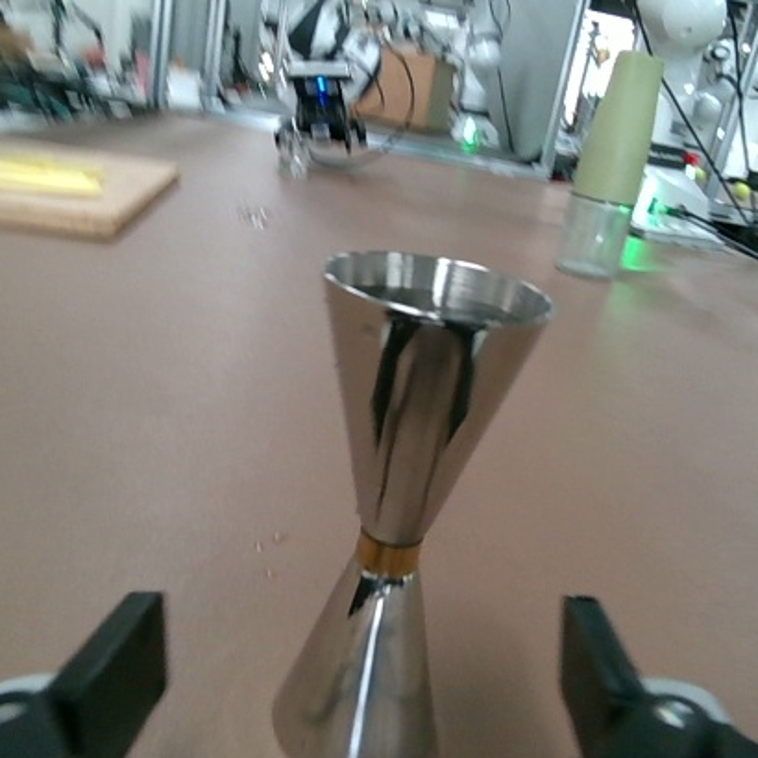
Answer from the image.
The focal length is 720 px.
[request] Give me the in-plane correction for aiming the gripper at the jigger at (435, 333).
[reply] That's 15 mm right and 66 mm up.
